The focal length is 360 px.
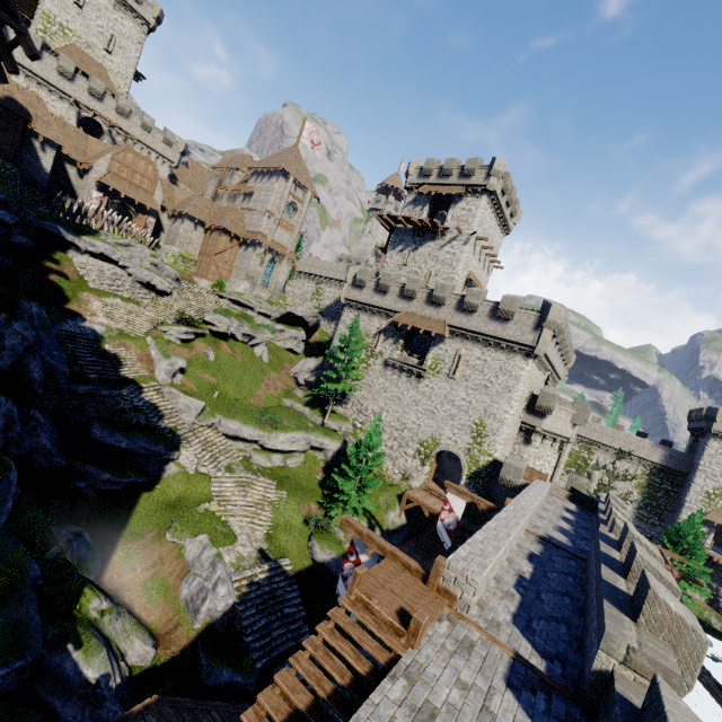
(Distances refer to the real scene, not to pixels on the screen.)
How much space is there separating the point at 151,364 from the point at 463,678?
26.9 meters

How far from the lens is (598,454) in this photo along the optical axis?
53812 millimetres

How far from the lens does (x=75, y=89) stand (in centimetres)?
4206

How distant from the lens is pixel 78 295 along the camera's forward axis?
27.6m

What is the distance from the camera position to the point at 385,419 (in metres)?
33.8

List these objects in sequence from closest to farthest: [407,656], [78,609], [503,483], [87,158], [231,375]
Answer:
[407,656], [78,609], [503,483], [231,375], [87,158]

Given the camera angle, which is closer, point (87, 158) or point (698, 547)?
point (698, 547)

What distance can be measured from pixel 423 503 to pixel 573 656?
1913cm

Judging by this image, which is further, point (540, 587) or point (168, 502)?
point (168, 502)

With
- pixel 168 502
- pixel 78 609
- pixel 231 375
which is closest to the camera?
pixel 78 609

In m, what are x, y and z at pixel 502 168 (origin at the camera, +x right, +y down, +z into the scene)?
(14.65, -19.90, 37.34)

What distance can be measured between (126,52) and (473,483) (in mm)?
68683

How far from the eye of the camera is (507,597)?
11.1m

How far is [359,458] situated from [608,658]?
2006cm

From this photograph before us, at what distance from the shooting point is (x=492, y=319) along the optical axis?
30.0 meters

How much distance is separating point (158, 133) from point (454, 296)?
4776cm

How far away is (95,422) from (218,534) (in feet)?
32.1

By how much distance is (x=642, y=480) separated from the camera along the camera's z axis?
50.7 meters

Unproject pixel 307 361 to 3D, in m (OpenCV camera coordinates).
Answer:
(-6.05, 0.06, 40.75)

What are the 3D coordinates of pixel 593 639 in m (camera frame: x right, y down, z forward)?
(5.63, 6.72, 8.72)

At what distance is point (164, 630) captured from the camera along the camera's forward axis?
16.3 metres

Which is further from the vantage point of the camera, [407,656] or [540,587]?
[540,587]

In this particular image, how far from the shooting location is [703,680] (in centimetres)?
2584
